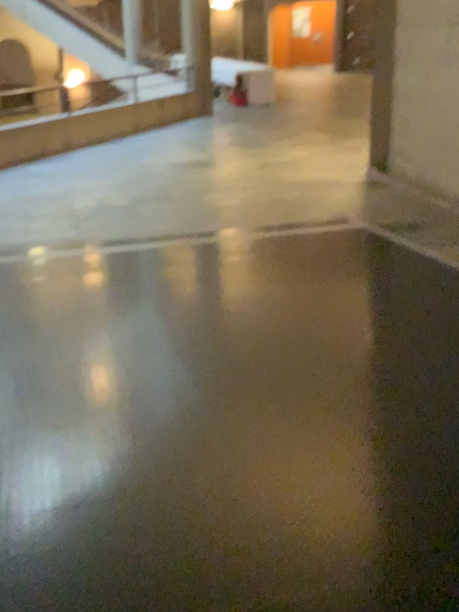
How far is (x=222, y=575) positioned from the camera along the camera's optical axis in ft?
7.30

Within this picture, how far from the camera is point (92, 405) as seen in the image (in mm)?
3302

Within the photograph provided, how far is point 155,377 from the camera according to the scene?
3564 millimetres

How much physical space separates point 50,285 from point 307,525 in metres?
2.90

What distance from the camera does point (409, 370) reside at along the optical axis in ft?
11.5

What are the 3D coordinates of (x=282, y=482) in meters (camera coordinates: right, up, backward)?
(0.18, -0.61, -2.67)

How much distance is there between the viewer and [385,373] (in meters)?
3.48

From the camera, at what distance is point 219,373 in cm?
356

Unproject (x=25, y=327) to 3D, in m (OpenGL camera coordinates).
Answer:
(-1.14, -0.12, -4.23)

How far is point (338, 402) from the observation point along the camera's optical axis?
10.7 feet

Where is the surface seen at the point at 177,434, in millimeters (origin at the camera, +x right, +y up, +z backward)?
(-208, -503, -3034)

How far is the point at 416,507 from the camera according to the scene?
2512 millimetres

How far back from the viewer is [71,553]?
233 cm
